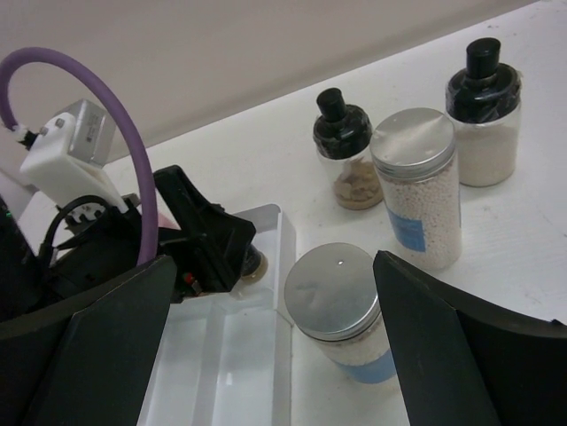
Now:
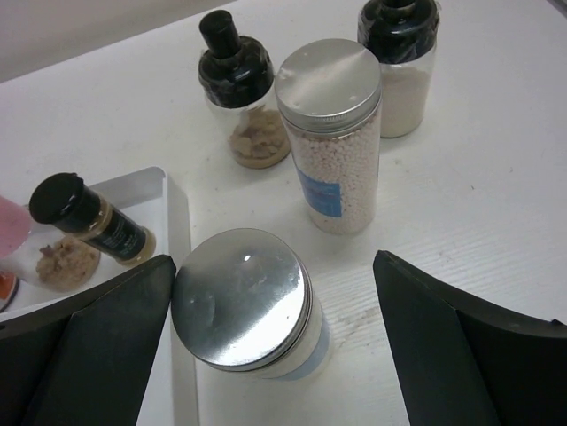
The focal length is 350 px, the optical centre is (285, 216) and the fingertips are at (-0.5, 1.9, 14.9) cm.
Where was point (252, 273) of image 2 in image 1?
[342, 273]
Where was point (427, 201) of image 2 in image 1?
[515, 245]
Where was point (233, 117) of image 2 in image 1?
[338, 166]
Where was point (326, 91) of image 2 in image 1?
[409, 147]
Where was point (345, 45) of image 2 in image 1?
[426, 113]
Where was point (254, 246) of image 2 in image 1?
[346, 255]
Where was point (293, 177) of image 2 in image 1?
[386, 218]
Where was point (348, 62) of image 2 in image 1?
[428, 125]
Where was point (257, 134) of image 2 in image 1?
[357, 181]
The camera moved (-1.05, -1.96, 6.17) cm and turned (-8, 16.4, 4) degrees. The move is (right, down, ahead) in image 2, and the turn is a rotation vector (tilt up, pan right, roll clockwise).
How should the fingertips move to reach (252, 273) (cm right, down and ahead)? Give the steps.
Match in image 1: (342, 273)
Lens distortion: small
With the camera's turn undone = (342, 273) rotated by (8, -16.4, -4) degrees = (243, 223)
Disparity in y = 223 − 273 = -50 px
Pixels from centre = 223 − 216 = 7 px
Depth = (focal length × move down − pixels from centre × move ahead) / disparity = (350 × (-1.96) − 7 × 6.17) / (-50) = (-686 − 43.19) / (-50) = -729.19 / (-50) = 14.6 cm
Right of the camera = (x − centre x) × depth / focal length = (252 − 285) × 14.6 / 350 = -1.4 cm
Down from the camera = (y − centre y) × depth / focal length = (273 − 216) × 14.6 / 350 = 2.4 cm
Offset = (right, down, depth) − fingertips = (-1.4, 2.4, 14.6) − (-0.5, 1.9, 14.9) = (-0.9, 0.5, -0.3) cm
Between the fingers? yes
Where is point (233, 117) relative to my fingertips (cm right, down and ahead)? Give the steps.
Match in image 1: (338, 166)
Lens distortion: small
With the camera's turn undone = (338, 166) rotated by (8, -16.4, -4) degrees = (232, 114)
Disparity in y = 114 − 117 = -3 px, too small to triangulate
Depth by eye ≈ 28.9 cm
Right of the camera = (x − centre x) × depth / focal length = (233 − 285) × 28.9 / 350 = -4.3 cm
Down from the camera = (y − centre y) × depth / focal length = (117 − 216) × 28.9 / 350 = -8.2 cm
Offset = (right, down, depth) − fingertips = (-4.3, -8.2, 28.9) − (-0.5, 1.9, 14.9) = (-3.8, -10.1, 14.0) cm
Between the fingers? no
